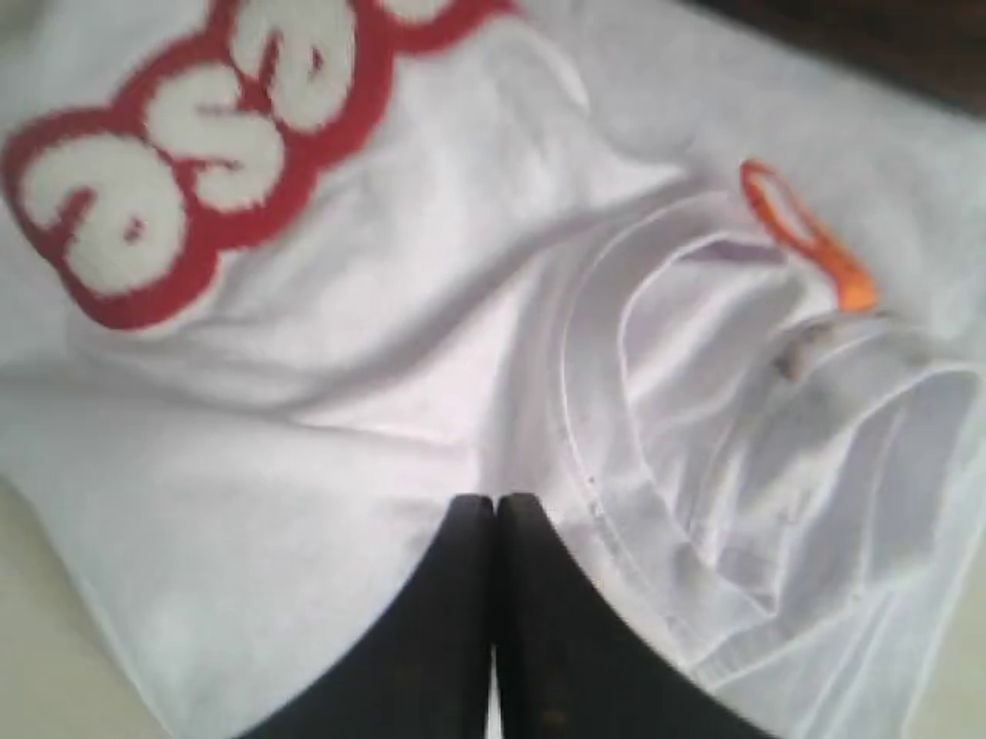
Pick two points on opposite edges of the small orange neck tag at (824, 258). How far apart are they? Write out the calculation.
Real size ≈ 6.1 cm
Opposite edges: (740, 166), (871, 309)
Size in pixels = √((871 - 740)² + (309 - 166)²) = 194 px
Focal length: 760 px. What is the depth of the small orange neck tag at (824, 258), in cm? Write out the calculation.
Distance = focal length × real size / size in pixels = 760 × 6.1 / 194 = 23.9 cm
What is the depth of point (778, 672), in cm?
21.3
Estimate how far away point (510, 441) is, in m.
0.23
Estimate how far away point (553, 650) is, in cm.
7.5
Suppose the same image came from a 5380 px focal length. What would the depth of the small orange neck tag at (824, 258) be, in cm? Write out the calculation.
Distance = focal length × real size / size in pixels = 5380 × 6.1 / 194 = 169.2 cm
